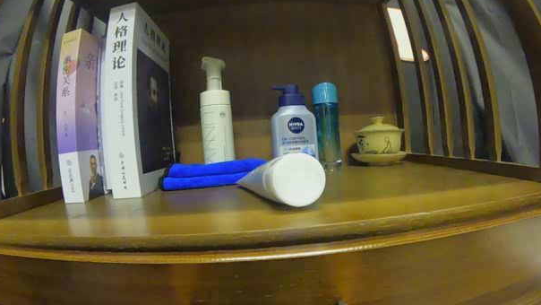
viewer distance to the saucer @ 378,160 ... 401 millimetres
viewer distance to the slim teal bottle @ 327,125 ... 396 millimetres
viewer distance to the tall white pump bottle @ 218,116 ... 377 millimetres
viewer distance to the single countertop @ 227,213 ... 180 millimetres
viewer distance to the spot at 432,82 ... 392 millimetres
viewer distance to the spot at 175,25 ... 478 millimetres
